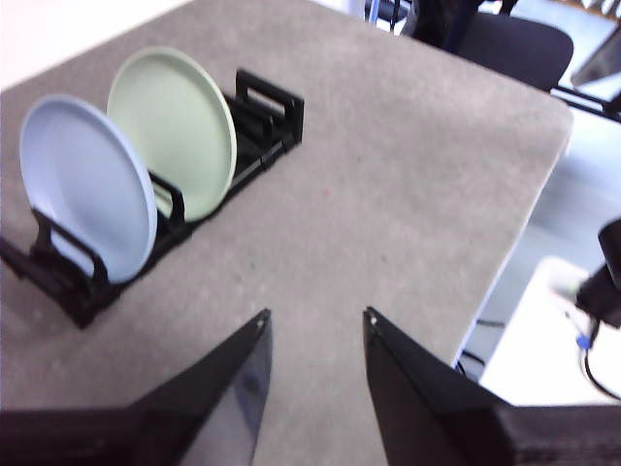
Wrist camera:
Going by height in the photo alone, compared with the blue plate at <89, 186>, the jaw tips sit lower.
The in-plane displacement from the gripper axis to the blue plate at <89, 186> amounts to 24.6 cm left and 4.8 cm down.
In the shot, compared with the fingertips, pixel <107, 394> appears lower.
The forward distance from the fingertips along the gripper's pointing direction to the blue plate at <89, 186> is 35.0 cm.
